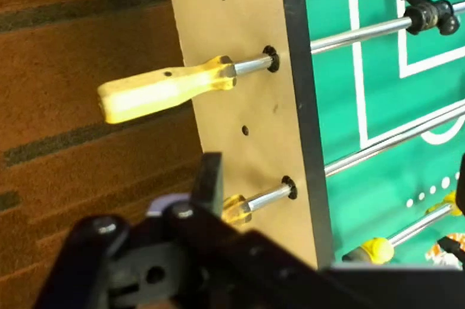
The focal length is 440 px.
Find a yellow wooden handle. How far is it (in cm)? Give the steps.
Pixel: (139, 95)
Edge pixels: (100, 105), (235, 72)
Span in pixels = √((235 − 100)² + (105 − 72)²) = 139 px
Physical span ≈ 12.4 cm
Distance from the camera = focal length × physical span / span in pixels = 440 × 12.4 / 139 = 39.3 cm
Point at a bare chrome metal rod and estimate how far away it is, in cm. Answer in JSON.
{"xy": [385, 28], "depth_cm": 53.5}
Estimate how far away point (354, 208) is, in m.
0.693
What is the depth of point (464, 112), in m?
0.665
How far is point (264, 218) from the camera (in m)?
0.587
